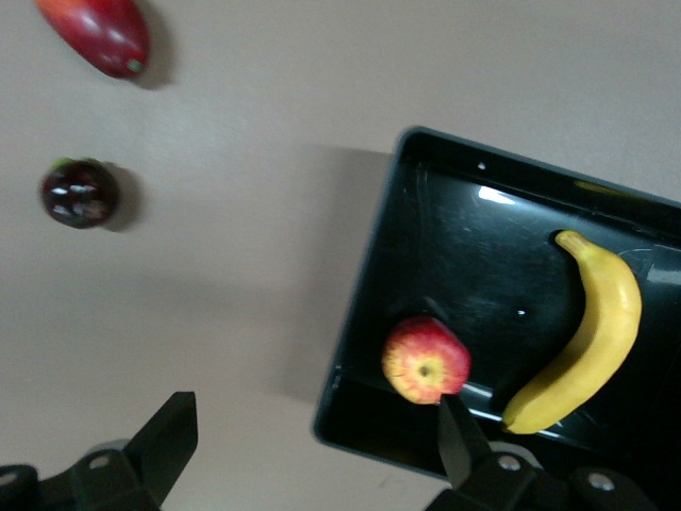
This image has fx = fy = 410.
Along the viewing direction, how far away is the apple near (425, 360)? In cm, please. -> 33 cm
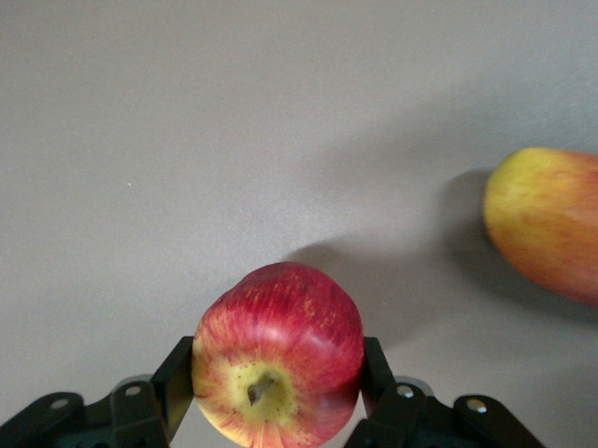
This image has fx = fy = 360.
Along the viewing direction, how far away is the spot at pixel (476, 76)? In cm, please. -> 19 cm
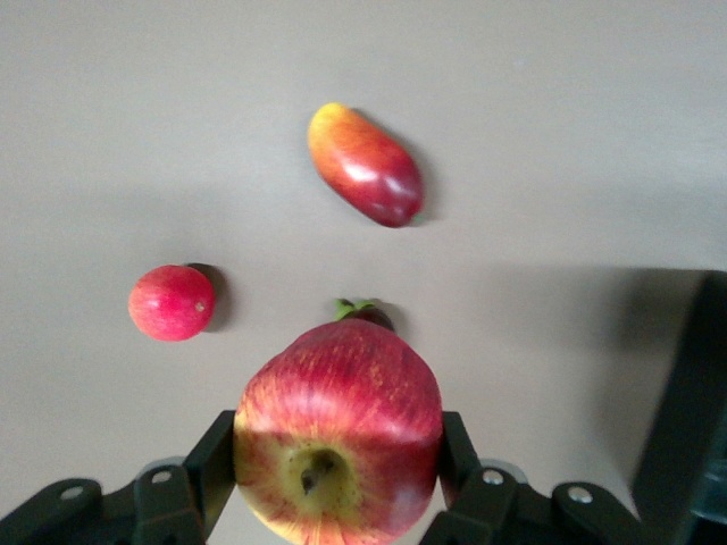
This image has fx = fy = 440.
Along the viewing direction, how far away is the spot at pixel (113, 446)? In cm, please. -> 56 cm
